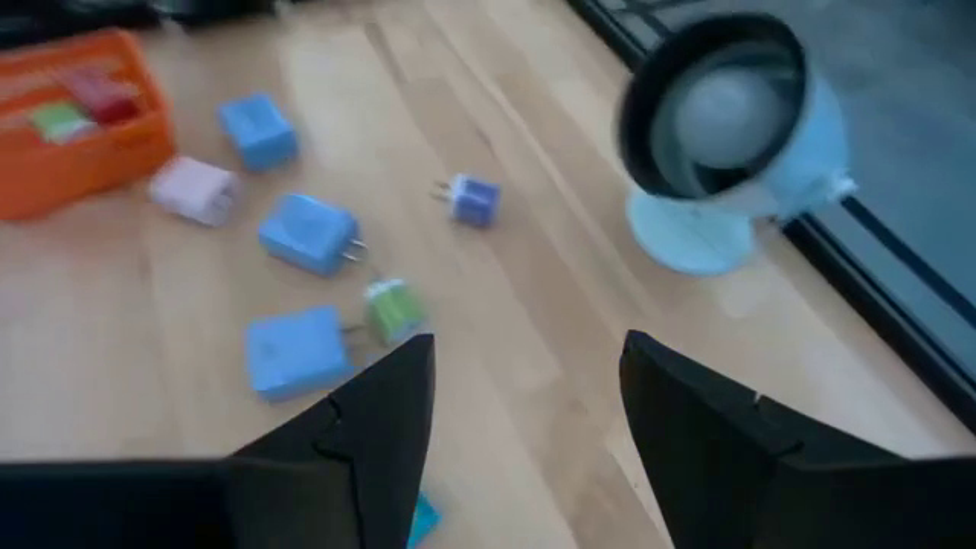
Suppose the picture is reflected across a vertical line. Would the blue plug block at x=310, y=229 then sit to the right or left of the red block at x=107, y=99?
Left
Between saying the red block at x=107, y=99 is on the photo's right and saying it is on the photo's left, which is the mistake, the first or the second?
The first
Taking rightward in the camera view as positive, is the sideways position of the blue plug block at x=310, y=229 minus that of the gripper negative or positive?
Negative
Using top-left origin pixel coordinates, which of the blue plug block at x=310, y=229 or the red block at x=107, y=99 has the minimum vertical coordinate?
The red block
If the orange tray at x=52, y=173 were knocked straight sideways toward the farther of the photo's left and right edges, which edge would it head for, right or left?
Right
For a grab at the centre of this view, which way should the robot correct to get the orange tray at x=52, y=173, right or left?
Left
